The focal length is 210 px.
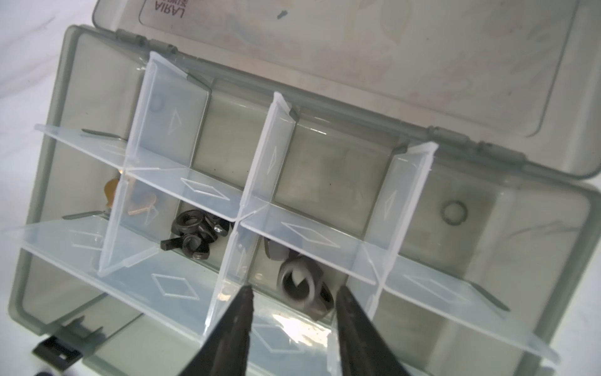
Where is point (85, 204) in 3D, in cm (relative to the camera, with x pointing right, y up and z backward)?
(-17.3, -1.6, -17.4)

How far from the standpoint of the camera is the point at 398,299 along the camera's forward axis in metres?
0.147

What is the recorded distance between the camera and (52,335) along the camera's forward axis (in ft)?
0.464

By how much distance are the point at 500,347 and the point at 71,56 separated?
11.76 inches

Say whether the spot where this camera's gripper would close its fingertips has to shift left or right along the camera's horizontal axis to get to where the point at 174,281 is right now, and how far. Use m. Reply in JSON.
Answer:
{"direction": "left", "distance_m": 0.079}

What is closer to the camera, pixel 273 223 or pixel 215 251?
pixel 273 223

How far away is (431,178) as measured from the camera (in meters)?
0.140

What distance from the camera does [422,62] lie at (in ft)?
0.461

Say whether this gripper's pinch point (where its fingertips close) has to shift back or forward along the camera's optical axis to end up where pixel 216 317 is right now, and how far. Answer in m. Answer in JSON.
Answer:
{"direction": "forward", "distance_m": 0.020}

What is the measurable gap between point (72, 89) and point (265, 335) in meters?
0.197

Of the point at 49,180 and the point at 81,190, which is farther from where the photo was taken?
the point at 81,190

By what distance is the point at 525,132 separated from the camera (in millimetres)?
131

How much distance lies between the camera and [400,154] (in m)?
0.128

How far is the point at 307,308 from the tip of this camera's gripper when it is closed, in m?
0.052

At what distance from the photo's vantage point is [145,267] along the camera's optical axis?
139mm

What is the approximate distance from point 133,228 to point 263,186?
0.090 meters

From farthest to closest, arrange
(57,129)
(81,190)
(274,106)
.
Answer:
(81,190) → (57,129) → (274,106)

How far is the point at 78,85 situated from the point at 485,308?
278mm

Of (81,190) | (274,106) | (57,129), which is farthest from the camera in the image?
(81,190)

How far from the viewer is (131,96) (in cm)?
18.2

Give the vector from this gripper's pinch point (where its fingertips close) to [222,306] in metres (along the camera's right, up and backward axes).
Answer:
(-0.042, -0.015, -0.024)

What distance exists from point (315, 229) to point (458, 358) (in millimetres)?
115

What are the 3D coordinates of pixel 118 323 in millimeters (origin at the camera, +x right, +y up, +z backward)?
(-135, -100, -161)

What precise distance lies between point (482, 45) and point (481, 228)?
0.360ft

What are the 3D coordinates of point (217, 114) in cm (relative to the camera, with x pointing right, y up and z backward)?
(-6.1, 5.0, -16.6)

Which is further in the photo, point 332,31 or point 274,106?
point 332,31

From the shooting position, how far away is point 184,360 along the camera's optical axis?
15.4 cm
